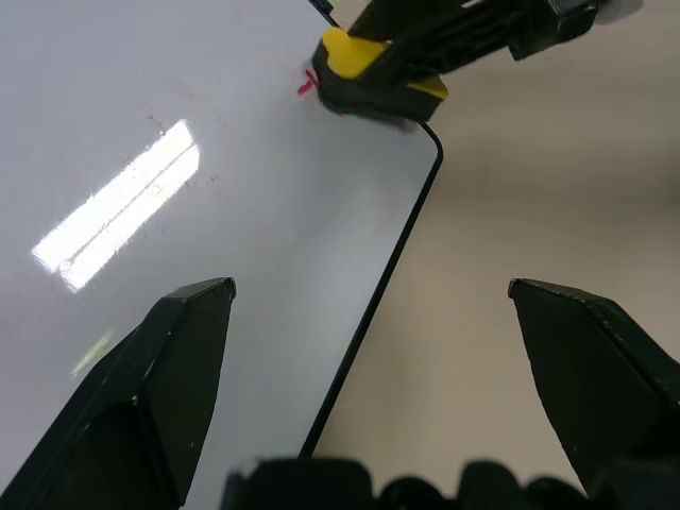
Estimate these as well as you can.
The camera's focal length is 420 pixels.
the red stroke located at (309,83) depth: 20.8 cm
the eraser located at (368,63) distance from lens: 19.3 cm
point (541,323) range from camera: 9.1 cm
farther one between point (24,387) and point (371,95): point (371,95)
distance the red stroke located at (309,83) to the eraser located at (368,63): 3.2 cm
